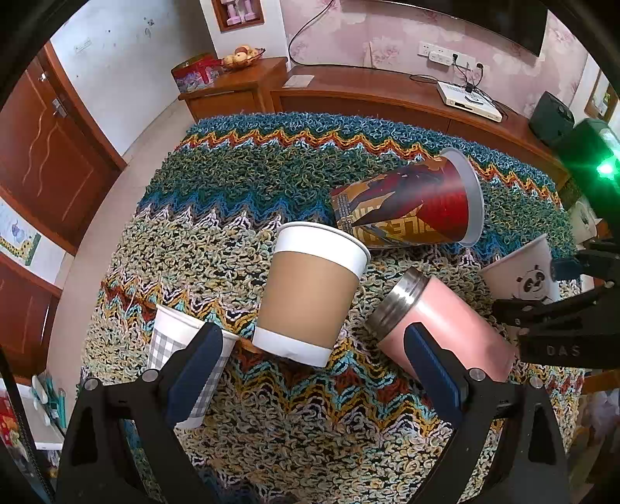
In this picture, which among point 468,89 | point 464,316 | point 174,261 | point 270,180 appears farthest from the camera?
point 468,89

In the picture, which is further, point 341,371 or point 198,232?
point 198,232

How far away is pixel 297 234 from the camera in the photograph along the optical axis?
150mm

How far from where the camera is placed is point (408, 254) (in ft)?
0.689

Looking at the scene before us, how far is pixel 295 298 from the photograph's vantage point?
0.456ft

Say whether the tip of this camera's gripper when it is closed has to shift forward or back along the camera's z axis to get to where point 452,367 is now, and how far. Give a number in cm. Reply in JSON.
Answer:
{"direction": "back", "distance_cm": 5.9}

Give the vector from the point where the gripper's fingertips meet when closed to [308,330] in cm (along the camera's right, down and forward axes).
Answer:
(-0.2, 0.6, 0.4)

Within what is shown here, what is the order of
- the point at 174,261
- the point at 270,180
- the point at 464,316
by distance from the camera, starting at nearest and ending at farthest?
the point at 464,316 → the point at 174,261 → the point at 270,180

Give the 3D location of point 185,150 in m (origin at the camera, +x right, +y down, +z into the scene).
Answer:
(-0.203, -0.175, 0.315)

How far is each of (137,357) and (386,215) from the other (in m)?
0.278

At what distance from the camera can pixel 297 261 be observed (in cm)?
14.5

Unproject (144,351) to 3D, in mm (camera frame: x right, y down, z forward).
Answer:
(-177, 97, 193)

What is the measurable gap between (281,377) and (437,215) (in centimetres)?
17.4

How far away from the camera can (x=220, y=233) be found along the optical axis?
0.240 m

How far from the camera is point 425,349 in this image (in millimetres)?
87

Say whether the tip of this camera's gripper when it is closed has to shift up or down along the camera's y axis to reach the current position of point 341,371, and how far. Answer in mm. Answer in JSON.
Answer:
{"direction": "down", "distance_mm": 50}

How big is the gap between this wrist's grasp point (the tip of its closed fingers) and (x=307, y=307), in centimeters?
1.0

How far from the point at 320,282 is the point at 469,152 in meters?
0.303

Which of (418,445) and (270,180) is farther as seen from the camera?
(270,180)

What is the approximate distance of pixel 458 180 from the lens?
146mm

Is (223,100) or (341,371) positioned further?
(223,100)

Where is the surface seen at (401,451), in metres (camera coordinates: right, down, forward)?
(0.073, 0.156, 0.136)

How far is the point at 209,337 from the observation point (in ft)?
0.314

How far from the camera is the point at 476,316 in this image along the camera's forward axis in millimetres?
126

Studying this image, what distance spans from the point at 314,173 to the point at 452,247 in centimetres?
17.0

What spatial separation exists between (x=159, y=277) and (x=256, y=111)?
1031mm

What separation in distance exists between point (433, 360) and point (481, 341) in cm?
6.9
